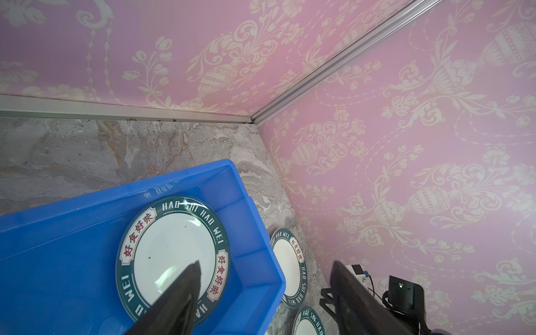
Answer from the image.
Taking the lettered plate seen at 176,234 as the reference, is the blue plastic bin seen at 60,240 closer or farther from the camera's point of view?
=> Closer
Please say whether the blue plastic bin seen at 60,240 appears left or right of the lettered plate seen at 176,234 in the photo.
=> Left
